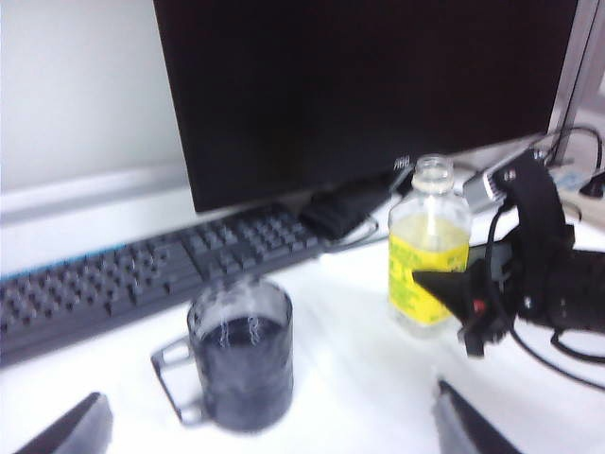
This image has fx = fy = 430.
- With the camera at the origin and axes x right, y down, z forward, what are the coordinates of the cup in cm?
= (-3.7, 8.8, 29.3)
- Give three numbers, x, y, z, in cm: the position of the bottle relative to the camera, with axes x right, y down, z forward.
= (9.7, -0.4, 35.0)
